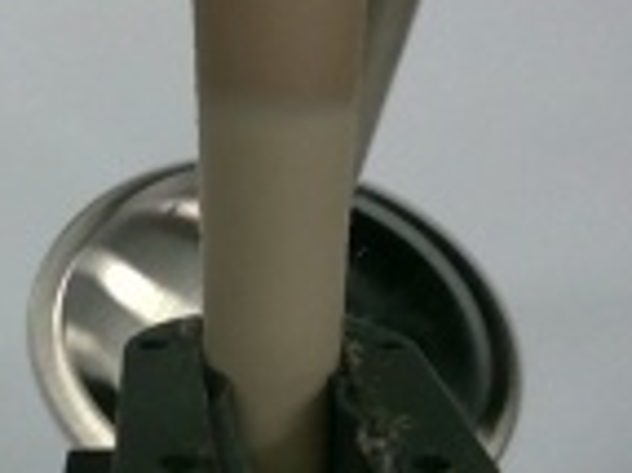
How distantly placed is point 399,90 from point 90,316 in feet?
0.566

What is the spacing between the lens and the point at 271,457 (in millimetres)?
94

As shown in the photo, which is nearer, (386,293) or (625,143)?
(386,293)

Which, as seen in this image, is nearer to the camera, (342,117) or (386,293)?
(342,117)

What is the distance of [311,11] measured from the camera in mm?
79

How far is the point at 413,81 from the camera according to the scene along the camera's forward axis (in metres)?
0.399

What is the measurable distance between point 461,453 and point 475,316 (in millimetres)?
230

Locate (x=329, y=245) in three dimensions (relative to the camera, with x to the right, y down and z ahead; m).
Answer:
(0.001, 0.001, 0.089)

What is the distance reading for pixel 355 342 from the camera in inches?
4.30

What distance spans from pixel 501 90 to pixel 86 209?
0.606 feet

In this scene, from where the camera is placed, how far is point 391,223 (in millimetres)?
329

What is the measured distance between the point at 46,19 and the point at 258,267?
324mm

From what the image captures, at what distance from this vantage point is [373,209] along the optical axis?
13.08 inches

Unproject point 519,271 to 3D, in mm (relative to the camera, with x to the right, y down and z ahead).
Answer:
(67, 13, 334)

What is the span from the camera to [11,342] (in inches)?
10.55

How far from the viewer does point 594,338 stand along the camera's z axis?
0.319m

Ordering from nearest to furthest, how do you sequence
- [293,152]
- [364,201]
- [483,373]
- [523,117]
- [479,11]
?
[293,152] → [483,373] → [364,201] → [523,117] → [479,11]

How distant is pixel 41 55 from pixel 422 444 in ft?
1.038

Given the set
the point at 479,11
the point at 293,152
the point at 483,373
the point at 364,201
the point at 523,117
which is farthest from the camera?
the point at 479,11

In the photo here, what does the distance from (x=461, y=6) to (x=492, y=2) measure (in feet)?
0.054

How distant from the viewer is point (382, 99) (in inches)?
8.98

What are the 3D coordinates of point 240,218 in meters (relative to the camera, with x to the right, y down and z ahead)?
(-0.007, -0.001, 0.086)

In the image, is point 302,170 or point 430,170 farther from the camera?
point 430,170
